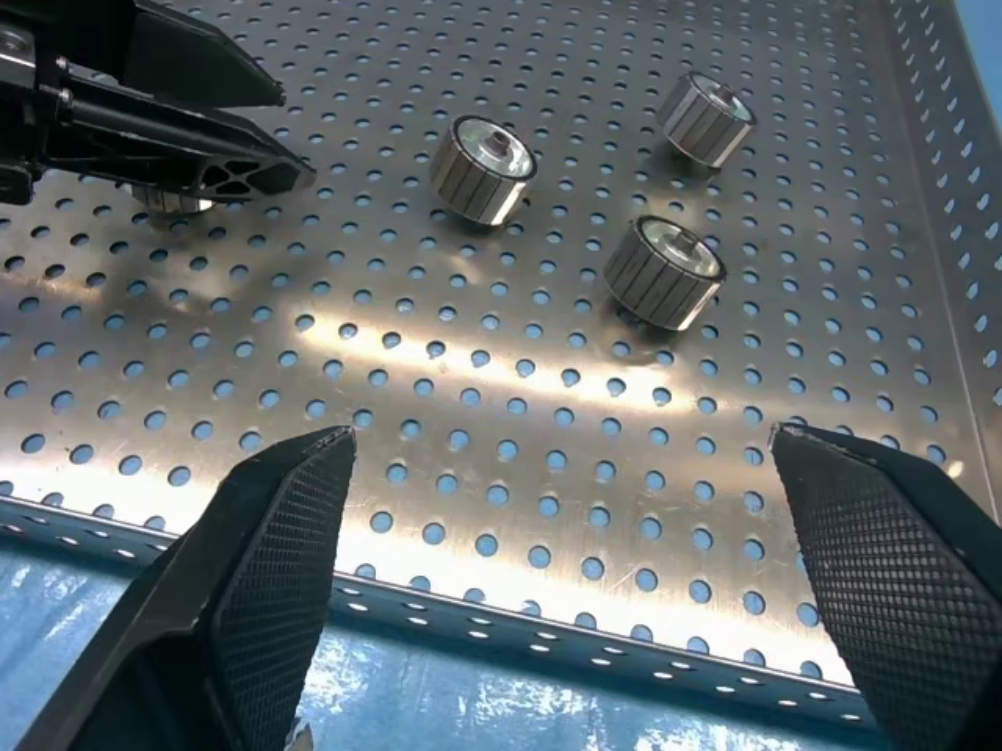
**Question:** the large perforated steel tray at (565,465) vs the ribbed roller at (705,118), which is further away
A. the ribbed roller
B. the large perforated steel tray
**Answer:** A. the ribbed roller

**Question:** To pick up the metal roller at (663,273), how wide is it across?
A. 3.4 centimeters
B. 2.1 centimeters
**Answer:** A. 3.4 centimeters

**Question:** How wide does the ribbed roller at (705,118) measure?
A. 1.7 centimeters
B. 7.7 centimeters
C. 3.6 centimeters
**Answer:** C. 3.6 centimeters

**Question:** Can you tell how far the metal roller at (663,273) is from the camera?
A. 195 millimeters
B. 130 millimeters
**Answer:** A. 195 millimeters

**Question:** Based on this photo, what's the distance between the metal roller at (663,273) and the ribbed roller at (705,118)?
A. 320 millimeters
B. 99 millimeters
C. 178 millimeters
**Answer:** B. 99 millimeters

